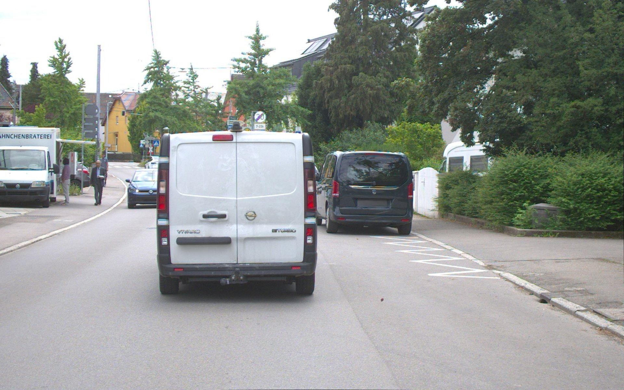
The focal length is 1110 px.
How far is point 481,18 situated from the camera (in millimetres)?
28895

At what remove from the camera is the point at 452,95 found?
3015 cm

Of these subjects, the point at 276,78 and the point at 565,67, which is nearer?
the point at 565,67

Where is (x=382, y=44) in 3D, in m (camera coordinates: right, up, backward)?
(3.93, 7.96, -60.62)

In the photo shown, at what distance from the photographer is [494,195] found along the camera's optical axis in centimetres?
2624

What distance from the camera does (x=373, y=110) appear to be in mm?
60734

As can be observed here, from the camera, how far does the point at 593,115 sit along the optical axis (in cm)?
2579

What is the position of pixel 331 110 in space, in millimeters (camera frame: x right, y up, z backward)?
(1227, 4434, -62167)

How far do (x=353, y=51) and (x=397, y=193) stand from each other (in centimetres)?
3620

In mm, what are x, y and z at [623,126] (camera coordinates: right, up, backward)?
(7808, 1593, -27695)

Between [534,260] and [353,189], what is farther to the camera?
[353,189]

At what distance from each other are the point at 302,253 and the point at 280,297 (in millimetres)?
1011

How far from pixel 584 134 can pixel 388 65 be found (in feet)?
107

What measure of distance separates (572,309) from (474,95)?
54.0ft

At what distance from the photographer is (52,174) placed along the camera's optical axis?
37.2 metres

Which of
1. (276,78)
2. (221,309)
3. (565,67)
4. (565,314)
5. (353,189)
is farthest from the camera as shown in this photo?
(276,78)

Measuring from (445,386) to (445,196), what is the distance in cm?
2438

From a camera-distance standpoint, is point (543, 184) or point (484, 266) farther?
point (543, 184)

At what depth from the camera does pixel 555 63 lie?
26.7m

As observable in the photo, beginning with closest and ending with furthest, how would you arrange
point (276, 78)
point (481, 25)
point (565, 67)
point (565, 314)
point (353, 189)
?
point (565, 314)
point (353, 189)
point (565, 67)
point (481, 25)
point (276, 78)

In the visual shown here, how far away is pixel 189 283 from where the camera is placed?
12.7m

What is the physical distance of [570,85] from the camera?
25894mm

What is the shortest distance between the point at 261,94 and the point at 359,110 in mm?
5802
